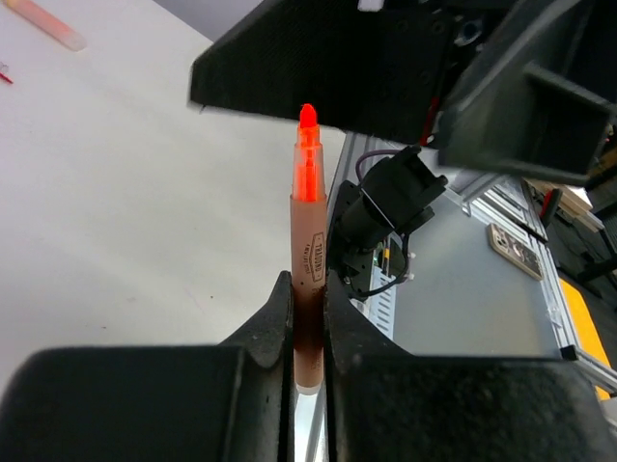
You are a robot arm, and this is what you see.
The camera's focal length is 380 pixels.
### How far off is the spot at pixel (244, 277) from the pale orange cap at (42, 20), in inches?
15.3 in

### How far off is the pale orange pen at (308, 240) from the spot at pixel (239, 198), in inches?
14.4 in

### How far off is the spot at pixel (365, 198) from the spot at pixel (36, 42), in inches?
16.5 in

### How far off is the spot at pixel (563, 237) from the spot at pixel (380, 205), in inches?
153.4 in

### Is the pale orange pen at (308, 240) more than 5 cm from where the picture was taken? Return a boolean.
true

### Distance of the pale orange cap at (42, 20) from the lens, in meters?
0.447 m

